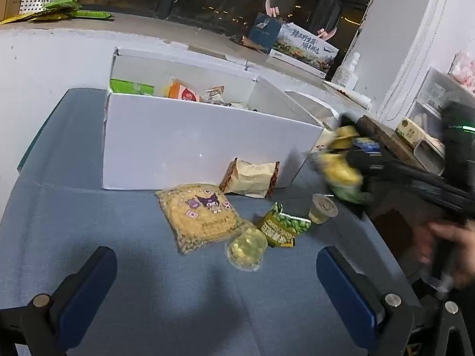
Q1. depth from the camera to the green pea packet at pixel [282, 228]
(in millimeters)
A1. about 266 millimeters

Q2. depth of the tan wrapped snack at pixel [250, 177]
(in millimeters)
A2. about 311 millimeters

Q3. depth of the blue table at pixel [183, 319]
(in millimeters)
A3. about 182 millimeters

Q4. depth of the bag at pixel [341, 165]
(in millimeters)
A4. about 236 millimeters

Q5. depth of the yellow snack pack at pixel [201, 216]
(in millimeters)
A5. about 258 millimeters

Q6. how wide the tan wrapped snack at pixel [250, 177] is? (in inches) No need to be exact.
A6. about 2 inches

